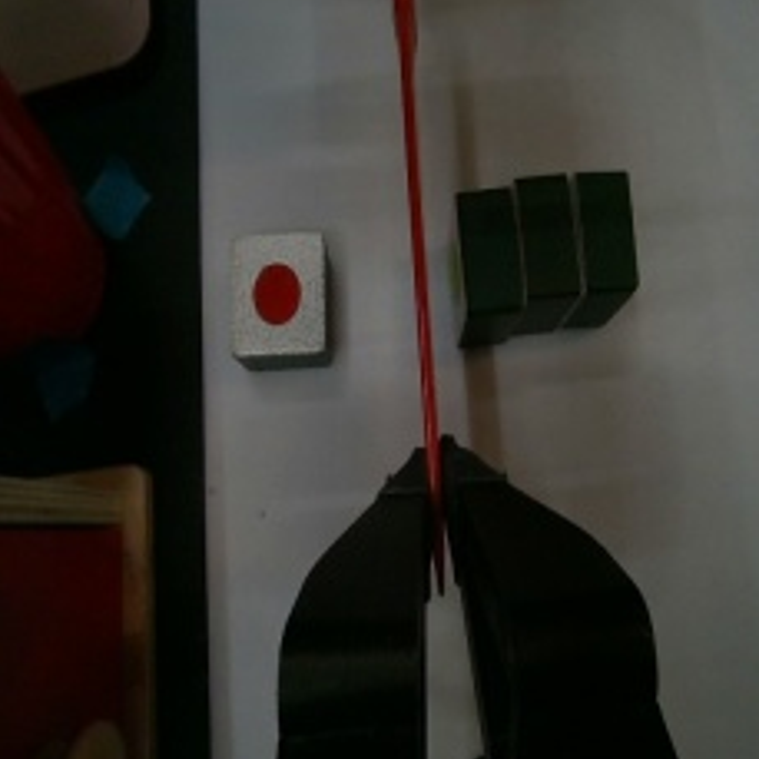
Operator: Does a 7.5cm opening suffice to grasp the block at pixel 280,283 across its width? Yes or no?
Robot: yes
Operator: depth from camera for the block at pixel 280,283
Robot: approx. 20.2cm
